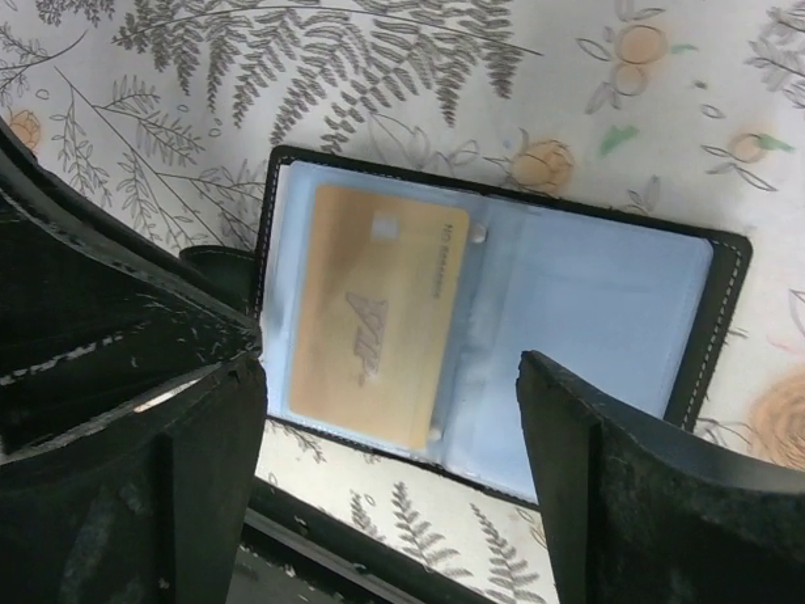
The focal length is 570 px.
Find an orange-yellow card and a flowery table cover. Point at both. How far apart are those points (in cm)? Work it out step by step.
Orange-yellow card: at (386, 244), depth: about 19.0 cm
Flowery table cover: at (710, 100), depth: about 16.2 cm
Gap in the image plane: about 10.1 cm
Depth gap = 19.0 - 16.2 = 2.8 cm
Total distance = sqrt(gap in the image plane^2 + depth gap^2) = sqrt(10.1^2 + 2.8^2) = 10.5 cm
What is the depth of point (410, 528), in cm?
21.9
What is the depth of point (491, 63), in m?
0.179
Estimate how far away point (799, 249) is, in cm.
16.1
